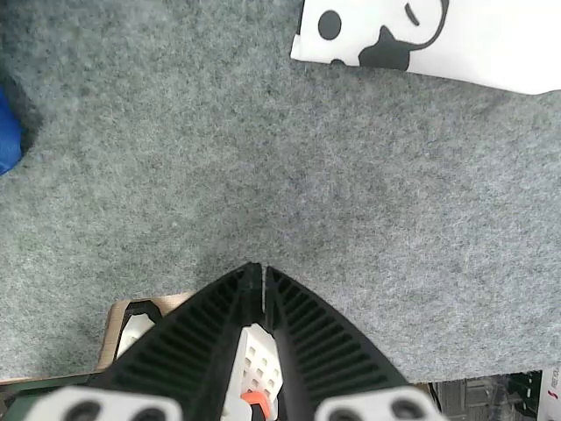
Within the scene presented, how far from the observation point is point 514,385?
1.319 meters

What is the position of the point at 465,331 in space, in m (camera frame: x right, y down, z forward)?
(0.110, 0.074, 0.246)

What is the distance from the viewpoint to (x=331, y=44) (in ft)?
0.548

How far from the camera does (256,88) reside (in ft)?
0.618

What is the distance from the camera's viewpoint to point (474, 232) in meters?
0.219

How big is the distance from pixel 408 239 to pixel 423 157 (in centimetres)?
4.7

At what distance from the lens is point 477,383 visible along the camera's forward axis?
132.5 cm

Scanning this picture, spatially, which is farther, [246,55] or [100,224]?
[100,224]

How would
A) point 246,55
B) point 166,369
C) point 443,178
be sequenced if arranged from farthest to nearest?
point 443,178
point 246,55
point 166,369

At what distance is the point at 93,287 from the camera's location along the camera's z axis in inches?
9.21

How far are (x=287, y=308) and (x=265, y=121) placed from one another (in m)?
0.111

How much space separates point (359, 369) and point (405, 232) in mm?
143

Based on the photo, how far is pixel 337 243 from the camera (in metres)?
0.222

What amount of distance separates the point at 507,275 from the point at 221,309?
188 millimetres

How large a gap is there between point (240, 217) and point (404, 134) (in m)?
0.095

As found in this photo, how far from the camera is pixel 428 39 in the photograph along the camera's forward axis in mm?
164

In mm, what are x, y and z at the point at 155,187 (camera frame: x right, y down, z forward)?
(-70, -13, 209)

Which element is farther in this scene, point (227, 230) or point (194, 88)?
point (227, 230)

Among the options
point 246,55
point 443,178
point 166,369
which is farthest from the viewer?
point 443,178

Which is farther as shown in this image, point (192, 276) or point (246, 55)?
point (192, 276)

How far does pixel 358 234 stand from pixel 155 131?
12.0 centimetres

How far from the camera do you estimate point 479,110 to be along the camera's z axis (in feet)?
0.631

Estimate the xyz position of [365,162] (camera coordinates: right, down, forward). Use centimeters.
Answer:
(3.9, -2.5, 20.3)
